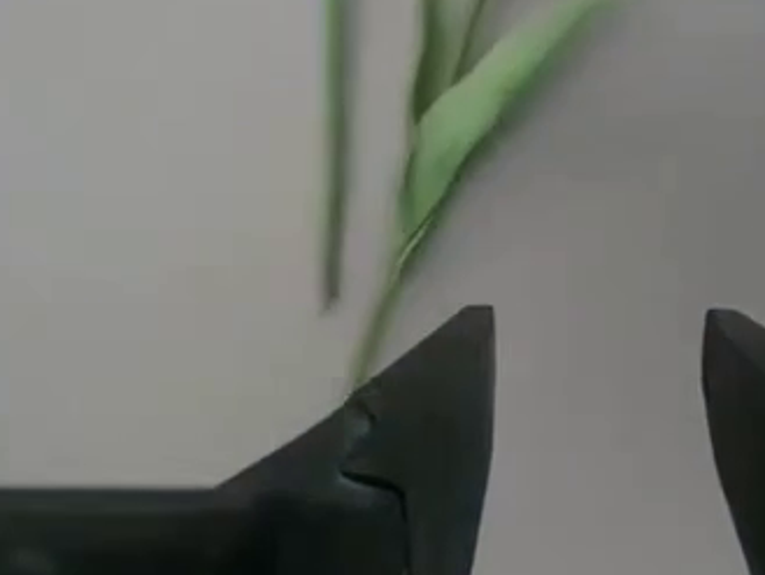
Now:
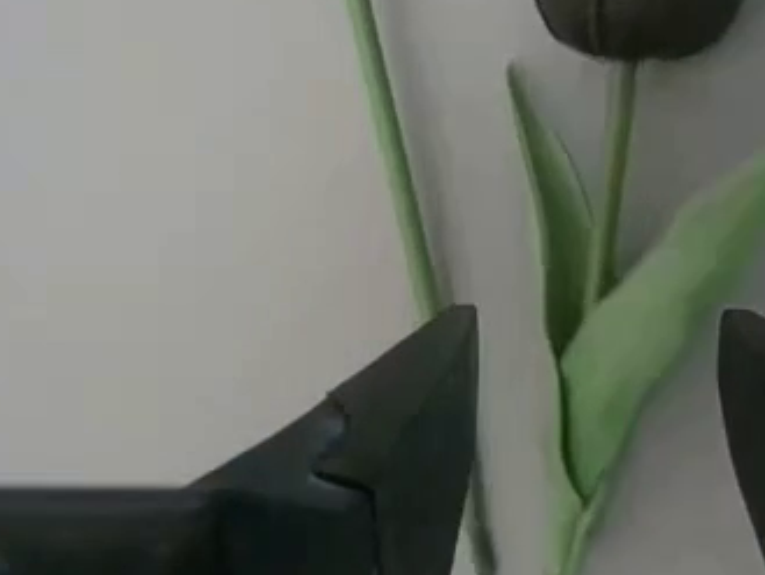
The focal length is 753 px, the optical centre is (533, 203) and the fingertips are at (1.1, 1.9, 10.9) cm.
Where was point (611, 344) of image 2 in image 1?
[452, 119]
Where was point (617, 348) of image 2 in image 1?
[455, 121]
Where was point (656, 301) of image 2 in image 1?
[485, 90]
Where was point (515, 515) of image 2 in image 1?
[361, 249]
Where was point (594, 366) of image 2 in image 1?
[437, 124]
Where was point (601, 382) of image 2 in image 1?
[440, 135]
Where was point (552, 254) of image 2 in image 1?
[424, 55]
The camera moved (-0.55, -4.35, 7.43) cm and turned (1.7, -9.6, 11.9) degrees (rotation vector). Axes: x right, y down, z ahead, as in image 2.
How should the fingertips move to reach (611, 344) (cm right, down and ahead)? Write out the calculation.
Same point in image 1: (452, 119)
Lens distortion: small
With the camera's turn undone = (452, 119) rotated by (-1.7, 9.6, -11.9) degrees = (565, 147)
Disparity in y = 147 - 344 = -197 px
Pixels from centre = 147 - 203 = -56 px
Depth = (focal length * move down - pixels from centre * move ahead) / disparity = (753 * (-4.35) - (-56) * 7.43) / (-197) = (-3275.55 - (-416.08)) / (-197) = -2859.47 / (-197) = 14.5 cm
Right of the camera = (x - centre x) * depth / focal length = (611 - 533) * 14.5 / 753 = 1.5 cm
Down from the camera = (y - centre y) * depth / focal length = (344 - 203) * 14.5 / 753 = 2.7 cm
Offset = (right, down, depth) - fingertips = (1.5, 2.7, 14.5) - (1.1, 1.9, 10.9) = (0.4, 0.8, 3.6) cm
Would closing now pinch that exact spot? no
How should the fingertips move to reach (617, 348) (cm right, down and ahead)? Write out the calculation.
Same point in image 1: (455, 121)
Lens distortion: small
With the camera's turn undone = (455, 121) rotated by (-1.7, 9.6, -11.9) degrees = (568, 148)
Disparity in y = 148 - 348 = -200 px
Pixels from centre = 148 - 203 = -55 px
Depth = (focal length * move down - pixels from centre * move ahead) / disparity = (753 * (-4.35) - (-55) * 7.43) / (-200) = (-3275.55 - (-408.65)) / (-200) = -2866.9 / (-200) = 14.3 cm
Right of the camera = (x - centre x) * depth / focal length = (617 - 533) * 14.3 / 753 = 1.6 cm
Down from the camera = (y - centre y) * depth / focal length = (348 - 203) * 14.3 / 753 = 2.8 cm
Offset = (right, down, depth) - fingertips = (1.6, 2.8, 14.3) - (1.1, 1.9, 10.9) = (0.5, 0.9, 3.4) cm
Would closing now pinch that exact spot? no
